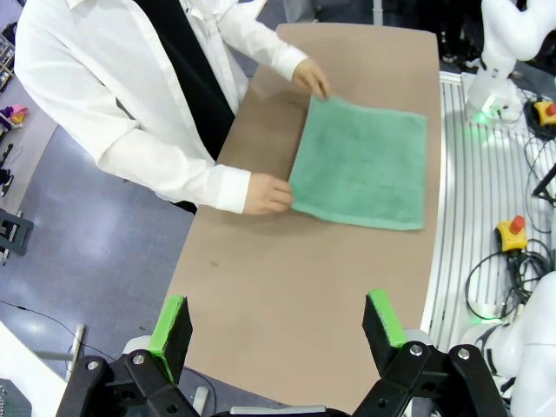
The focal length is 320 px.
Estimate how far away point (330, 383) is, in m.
0.585
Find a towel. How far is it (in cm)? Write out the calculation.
Pixel: (360, 162)
Endpoints: (296, 154), (424, 172)
Size in pixels = √((424 - 296)² + (172 - 154)²) = 129 px
Actual size ≈ 33.1 cm
Depth = focal length · actual size / size in pixels = 320 · 33.1 / 129 = 82.1 cm
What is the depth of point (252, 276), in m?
0.719
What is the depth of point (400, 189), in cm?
71.5
